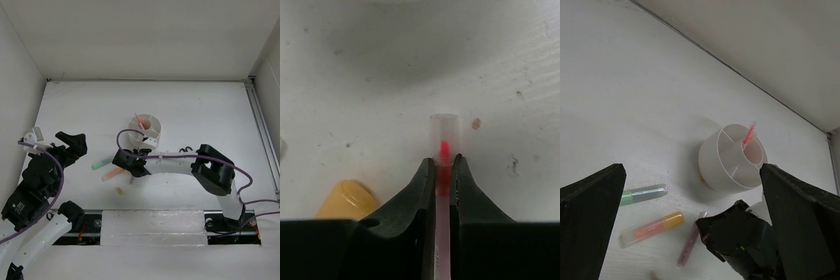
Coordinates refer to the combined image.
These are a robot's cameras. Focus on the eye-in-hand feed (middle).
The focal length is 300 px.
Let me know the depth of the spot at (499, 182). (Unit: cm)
14.6 cm.
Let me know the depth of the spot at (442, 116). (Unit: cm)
14.7 cm.
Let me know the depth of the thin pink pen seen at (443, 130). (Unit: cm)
14.8 cm.
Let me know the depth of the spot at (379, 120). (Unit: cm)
15.7 cm.
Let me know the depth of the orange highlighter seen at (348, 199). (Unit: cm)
15.8 cm.
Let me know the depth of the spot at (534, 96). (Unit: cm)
13.1 cm.
